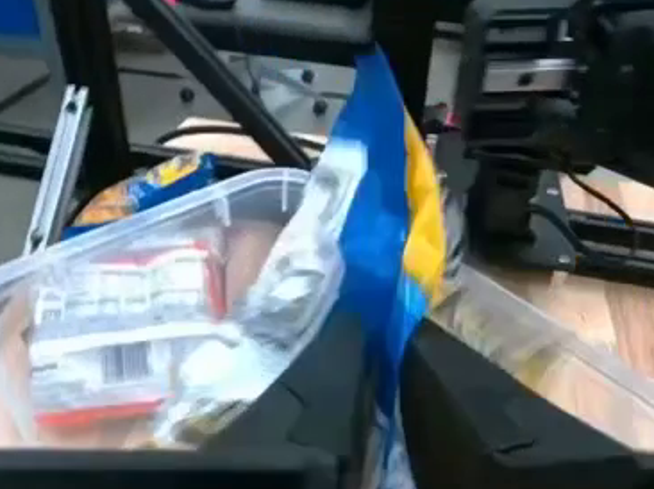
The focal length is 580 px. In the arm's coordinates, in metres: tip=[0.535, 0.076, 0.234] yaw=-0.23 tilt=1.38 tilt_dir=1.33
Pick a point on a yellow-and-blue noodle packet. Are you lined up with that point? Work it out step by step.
Yellow-and-blue noodle packet: pixel (376, 216)
Where the gripper would land if lowered straight down: (378, 335)
Error right in the image ~ -0.002 m
Error up in the image ~ 0.006 m
Image right, in the arm's axes = (cos(yaw), sin(yaw)) = (cos(-0.23), sin(-0.23)) = (0.974, -0.228)
Image up, in the arm's axes = (-sin(yaw), cos(yaw)) = (0.228, 0.974)
Move = error right * image right + error up * image up = -0.002 * (0.974, -0.228) + 0.006 * (0.228, 0.974) = (-0.001, 0.006) m
New position = tip + move = (0.535, 0.076) + (-0.001, 0.006) = (0.534, 0.082) m
Distance to move = sqrt((-0.001)**2 + 0.006**2) = 0.006 m
Lined up (within 0.02 m)? 0.006 < 0.02, so yes
